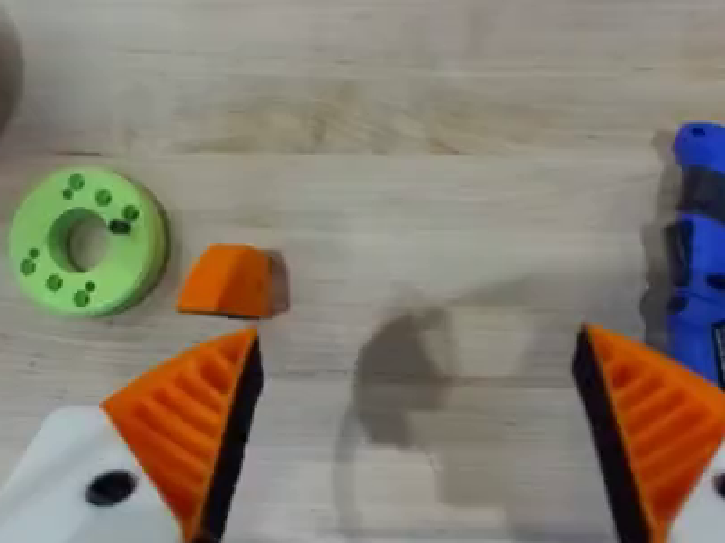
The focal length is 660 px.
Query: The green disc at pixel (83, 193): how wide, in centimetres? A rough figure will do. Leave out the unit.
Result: 9
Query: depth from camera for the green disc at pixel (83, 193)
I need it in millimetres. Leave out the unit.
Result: 384
